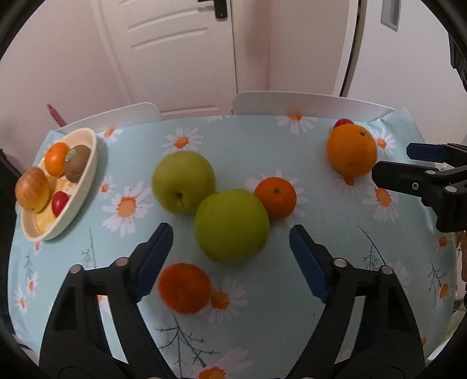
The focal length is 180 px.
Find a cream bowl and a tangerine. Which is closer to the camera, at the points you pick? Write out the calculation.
Cream bowl: pixel (85, 187), depth ≈ 15.7 cm
Tangerine: pixel (274, 197), depth ≈ 13.1 cm
Comparison: 13.1 < 15.7
Answer: tangerine
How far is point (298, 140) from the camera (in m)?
0.203
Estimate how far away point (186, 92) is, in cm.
107.4
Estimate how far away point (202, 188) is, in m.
0.132
